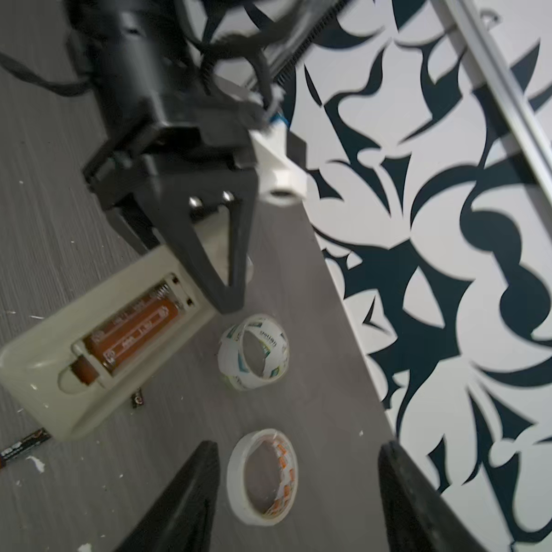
Direction to move the gripper sideways, away from the batteries at (14, 454): right.
From the jaws, the remote control at (41, 382) is off to the left as seen in the photo.
the depth move for the batteries at (14, 454) to reach the remote control at (41, 382), relative to the camera, is closer
